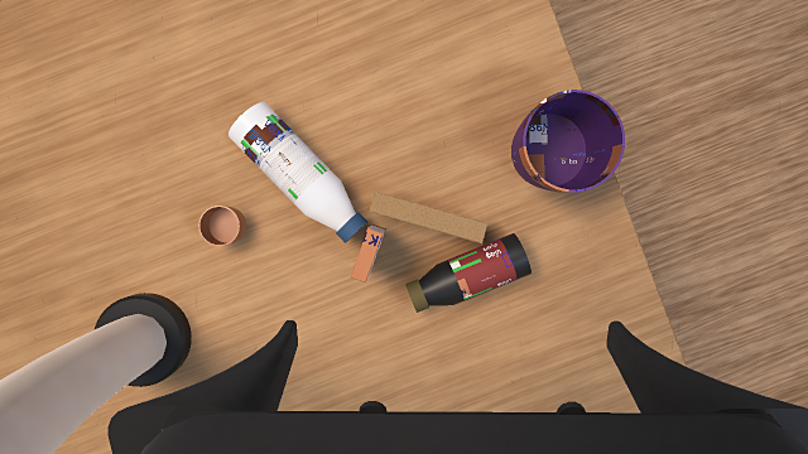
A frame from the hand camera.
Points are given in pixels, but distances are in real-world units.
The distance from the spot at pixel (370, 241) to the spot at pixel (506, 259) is 139 millimeters.
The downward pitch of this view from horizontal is 88°.
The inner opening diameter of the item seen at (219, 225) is 36 millimeters.
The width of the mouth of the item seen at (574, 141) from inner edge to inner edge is 83 millimeters.
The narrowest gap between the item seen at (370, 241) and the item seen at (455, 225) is 12 millimeters.
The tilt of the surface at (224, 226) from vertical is 90°.
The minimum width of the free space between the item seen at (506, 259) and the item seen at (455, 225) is 4 millimeters.
